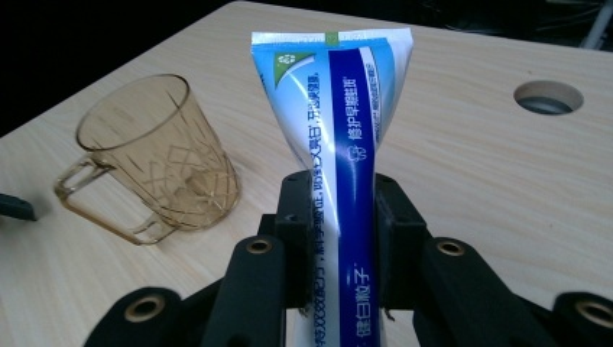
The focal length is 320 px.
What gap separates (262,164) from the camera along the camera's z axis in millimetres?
291

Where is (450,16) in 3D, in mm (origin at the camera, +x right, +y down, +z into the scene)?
(713, -774, 1542)

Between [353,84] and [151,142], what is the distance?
139 millimetres

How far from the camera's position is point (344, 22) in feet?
1.448

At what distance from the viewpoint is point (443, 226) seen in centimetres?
21.4

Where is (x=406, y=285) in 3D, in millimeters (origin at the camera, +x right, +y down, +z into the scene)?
(25, 27, 76)

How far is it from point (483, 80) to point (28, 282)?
0.444 meters

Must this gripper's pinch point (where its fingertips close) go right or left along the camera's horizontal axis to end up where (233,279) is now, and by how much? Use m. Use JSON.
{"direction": "left", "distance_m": 0.022}

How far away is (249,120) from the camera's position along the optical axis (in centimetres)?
33.9

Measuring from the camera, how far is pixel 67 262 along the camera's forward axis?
26.5 centimetres

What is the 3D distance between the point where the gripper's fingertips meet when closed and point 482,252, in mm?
140

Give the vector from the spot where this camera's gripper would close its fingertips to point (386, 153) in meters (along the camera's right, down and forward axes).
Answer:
(0.060, -0.023, 0.155)

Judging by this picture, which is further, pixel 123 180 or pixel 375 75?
pixel 123 180

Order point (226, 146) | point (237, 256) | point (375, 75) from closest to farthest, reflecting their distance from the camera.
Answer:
point (237, 256) < point (375, 75) < point (226, 146)

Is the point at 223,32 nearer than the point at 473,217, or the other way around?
the point at 473,217

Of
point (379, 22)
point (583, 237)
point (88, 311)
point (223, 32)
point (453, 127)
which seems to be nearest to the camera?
point (583, 237)

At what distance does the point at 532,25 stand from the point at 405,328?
64.90 inches

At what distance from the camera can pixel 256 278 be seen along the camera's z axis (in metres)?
0.060

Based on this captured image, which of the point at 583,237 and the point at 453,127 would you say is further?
the point at 453,127

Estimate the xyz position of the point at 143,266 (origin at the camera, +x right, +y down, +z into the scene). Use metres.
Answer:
(-0.127, 0.073, 0.245)

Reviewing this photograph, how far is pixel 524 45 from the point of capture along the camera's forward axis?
0.324 m

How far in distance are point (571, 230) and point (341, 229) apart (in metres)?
0.192

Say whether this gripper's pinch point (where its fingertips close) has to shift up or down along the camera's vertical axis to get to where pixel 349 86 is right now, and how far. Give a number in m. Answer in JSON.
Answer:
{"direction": "up", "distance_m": 0.032}

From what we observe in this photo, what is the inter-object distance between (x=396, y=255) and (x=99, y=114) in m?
0.225

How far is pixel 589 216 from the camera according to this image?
0.198m

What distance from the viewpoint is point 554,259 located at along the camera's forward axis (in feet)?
0.609

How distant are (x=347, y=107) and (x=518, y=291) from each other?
0.166 m
